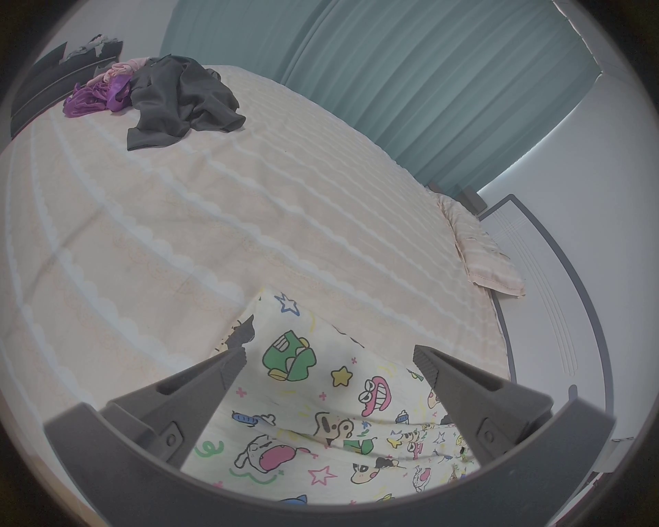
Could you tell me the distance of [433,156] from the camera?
1107 mm

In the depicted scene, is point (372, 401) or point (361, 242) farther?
point (361, 242)

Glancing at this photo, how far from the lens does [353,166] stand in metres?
0.486

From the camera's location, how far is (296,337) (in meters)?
0.163

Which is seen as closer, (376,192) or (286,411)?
(286,411)

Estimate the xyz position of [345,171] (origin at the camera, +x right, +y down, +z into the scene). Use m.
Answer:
(0.042, -0.243, 0.433)

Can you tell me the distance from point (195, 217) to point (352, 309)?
0.218m

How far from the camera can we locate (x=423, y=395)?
0.203 m

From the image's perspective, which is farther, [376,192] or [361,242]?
[376,192]

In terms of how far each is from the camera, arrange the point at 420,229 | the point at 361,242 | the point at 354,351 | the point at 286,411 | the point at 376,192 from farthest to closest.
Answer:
the point at 420,229 → the point at 376,192 → the point at 361,242 → the point at 354,351 → the point at 286,411

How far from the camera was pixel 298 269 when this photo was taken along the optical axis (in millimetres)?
210

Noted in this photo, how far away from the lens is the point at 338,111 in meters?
1.019

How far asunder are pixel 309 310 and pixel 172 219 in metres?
0.181

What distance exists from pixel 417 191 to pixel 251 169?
825 millimetres

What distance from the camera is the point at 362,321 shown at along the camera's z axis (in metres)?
0.220

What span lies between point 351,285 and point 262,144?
325 mm

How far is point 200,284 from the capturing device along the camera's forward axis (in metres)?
0.142

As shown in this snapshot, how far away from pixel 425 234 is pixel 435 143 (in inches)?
41.38

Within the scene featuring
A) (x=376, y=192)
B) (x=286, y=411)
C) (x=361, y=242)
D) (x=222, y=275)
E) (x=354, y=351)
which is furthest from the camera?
(x=376, y=192)

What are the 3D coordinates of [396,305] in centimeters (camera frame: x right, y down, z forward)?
(10.9, 6.7, 27.2)

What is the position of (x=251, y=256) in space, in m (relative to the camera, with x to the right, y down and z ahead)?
(-0.084, -0.008, 0.185)

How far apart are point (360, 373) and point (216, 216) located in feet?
0.802

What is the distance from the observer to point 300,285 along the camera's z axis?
201 mm
